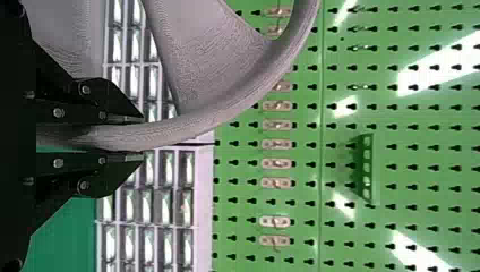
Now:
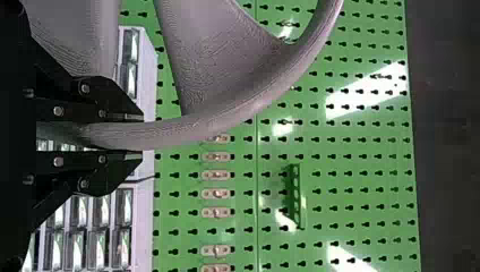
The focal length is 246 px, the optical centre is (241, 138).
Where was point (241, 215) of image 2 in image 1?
[303, 188]
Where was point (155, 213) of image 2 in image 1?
[215, 180]
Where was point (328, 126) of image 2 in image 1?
[410, 91]
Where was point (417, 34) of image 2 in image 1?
out of view
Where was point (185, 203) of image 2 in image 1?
[244, 172]
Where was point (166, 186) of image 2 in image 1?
[226, 154]
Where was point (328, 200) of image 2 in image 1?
[406, 177]
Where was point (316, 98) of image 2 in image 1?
[396, 57]
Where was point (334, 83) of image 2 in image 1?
[421, 38]
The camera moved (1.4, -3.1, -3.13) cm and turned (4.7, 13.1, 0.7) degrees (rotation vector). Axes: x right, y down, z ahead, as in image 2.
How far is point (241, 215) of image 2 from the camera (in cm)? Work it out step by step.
In image 1: (303, 188)
Lens distortion: small
Corrected for the turn = (303, 188) rotated by (-4.7, -13.1, -0.7) degrees = (247, 207)
Parallax in y = 207 - 215 = -8 px, too small to triangulate
Depth by eye ≈ 64.4 cm
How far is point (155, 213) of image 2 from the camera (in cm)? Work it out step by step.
In image 1: (215, 180)
Lens distortion: small
Corrected for the turn = (215, 180) rotated by (-4.7, -13.1, -0.7) degrees = (155, 205)
Parallax in y = 205 - 213 = -8 px, too small to triangulate
Depth by eye ≈ 62.5 cm
